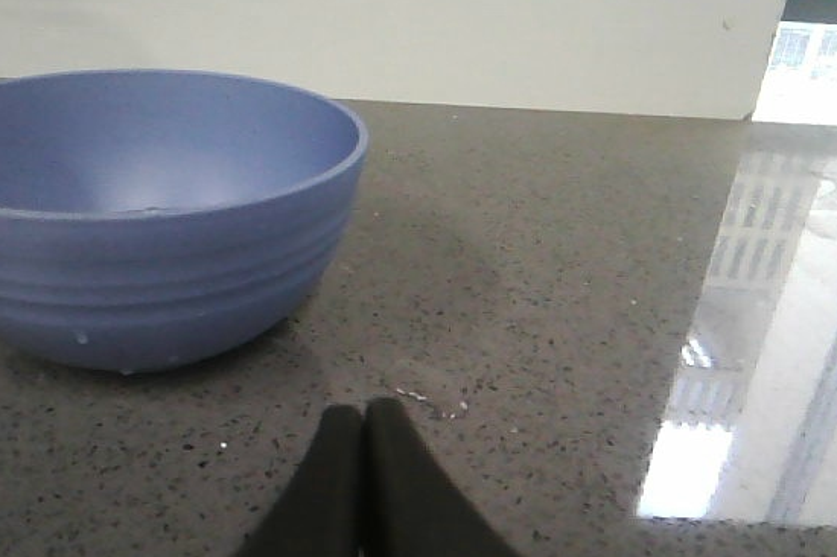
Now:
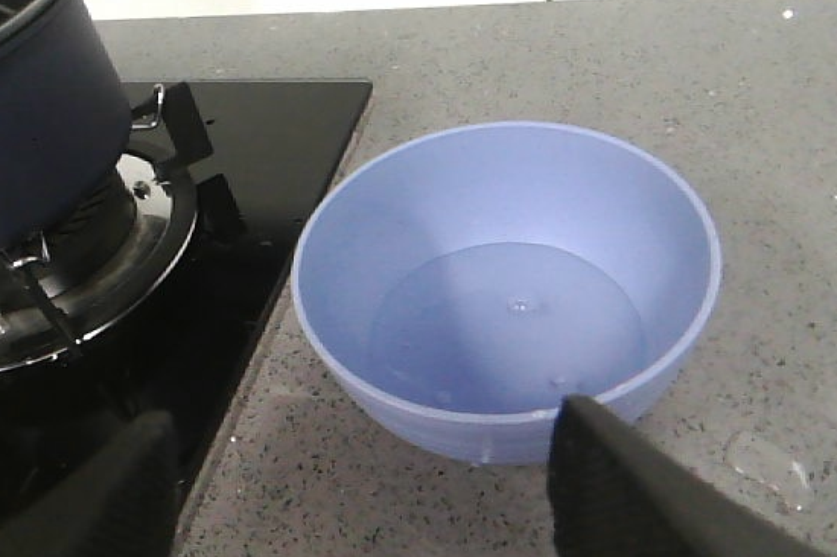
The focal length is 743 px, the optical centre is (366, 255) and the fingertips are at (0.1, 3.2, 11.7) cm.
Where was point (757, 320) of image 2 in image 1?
[419, 285]
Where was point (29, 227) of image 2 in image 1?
out of view
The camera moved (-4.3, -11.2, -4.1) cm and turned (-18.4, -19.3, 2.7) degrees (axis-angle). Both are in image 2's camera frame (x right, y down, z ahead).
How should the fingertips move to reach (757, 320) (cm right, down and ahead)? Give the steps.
Match in image 1: (419, 285)
Lens distortion: small
Without the rotation = (419, 285) rotated by (18.4, 19.3, -2.7) degrees = (693, 20)
Parallax in y = 20 - 320 = -300 px
Pixels from centre = 20 - 255 = -235 px
Depth = (focal length * move down - pixels from centre * move ahead) / parallax = (743 * (-11.2) - (-235) * (-4.1)) / (-300) = (-8321.6 - 963.5) / (-300) = -9285.1 / (-300) = 31.0 cm
Right of the camera ~ 16.2 cm
Down from the camera ~ 2.7 cm
From the fingertips = (right, down, depth) - fingertips = (16.2, 2.7, 31.0) - (0.1, 3.2, 11.7) = (16.1, -0.5, 19.3) cm
If I closed now, would that point be between the fingertips? no
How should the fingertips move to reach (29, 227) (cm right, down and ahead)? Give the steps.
Match in image 1: out of view, so can't triangulate
Depth ~ 32.3 cm
Right of the camera ~ -14.5 cm
Down from the camera ~ -1.2 cm
From the fingertips = (right, down, depth) - fingertips = (-14.5, -1.2, 32.3) - (0.1, 3.2, 11.7) = (-14.6, -4.4, 20.6) cm
If I closed now, would that point be between the fingertips? no
